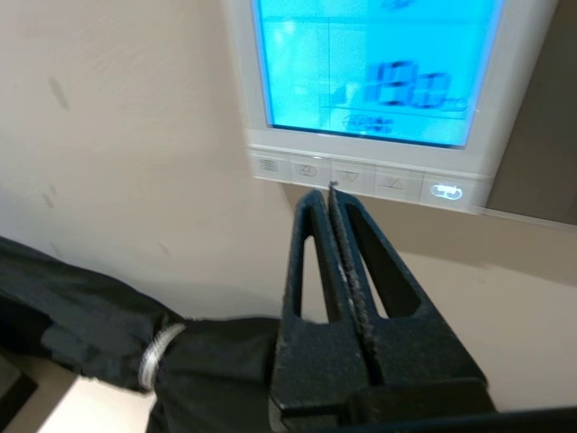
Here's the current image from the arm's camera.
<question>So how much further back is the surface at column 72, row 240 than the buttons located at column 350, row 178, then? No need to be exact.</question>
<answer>152 millimetres</answer>
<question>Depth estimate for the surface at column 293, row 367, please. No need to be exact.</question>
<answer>73 millimetres</answer>
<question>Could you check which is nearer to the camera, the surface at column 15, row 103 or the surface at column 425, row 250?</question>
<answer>the surface at column 425, row 250</answer>
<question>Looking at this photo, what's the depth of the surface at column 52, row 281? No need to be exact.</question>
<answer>273 millimetres</answer>
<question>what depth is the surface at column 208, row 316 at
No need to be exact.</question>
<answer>299 millimetres</answer>
